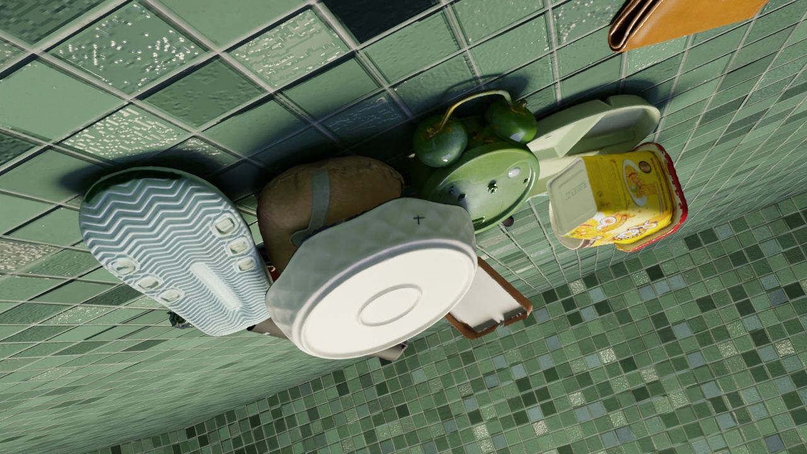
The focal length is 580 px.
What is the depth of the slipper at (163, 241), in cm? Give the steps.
Edges: (82, 198), (270, 316)
True size across the view ~ 19.3 cm
Size in the image = sqrt((270 - 82)**2 + (316 - 198)**2) = 222 px
Distance = focal length * true size / size in the image = 580 * 19.3 / 222 = 50.4 cm
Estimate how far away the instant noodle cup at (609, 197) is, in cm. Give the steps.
Edges: (549, 199), (685, 199)
True size across the view ~ 16.4 cm
Size in the image = 685 - 549 = 136 px
Distance = focal length * true size / size in the image = 580 * 16.4 / 136 = 69.9 cm
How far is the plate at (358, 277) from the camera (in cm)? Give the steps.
Edges: (271, 318), (474, 228)
True size across the view ~ 20.3 cm
Size in the image = sqrt((474 - 271)**2 + (318 - 228)**2) = 222 px
Distance = focal length * true size / size in the image = 580 * 20.3 / 222 = 53.0 cm
